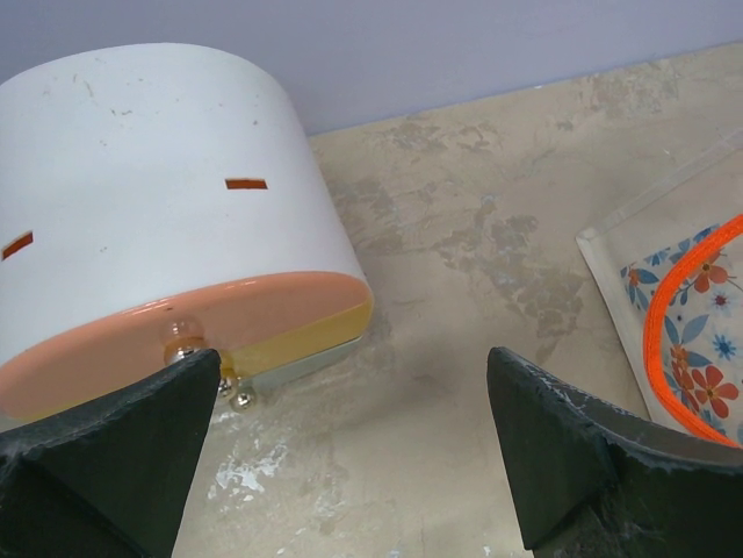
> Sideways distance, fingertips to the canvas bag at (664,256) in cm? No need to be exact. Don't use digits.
Twenty-eight centimetres to the right.
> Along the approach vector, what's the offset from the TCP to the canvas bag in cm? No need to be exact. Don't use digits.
Twenty-two centimetres.
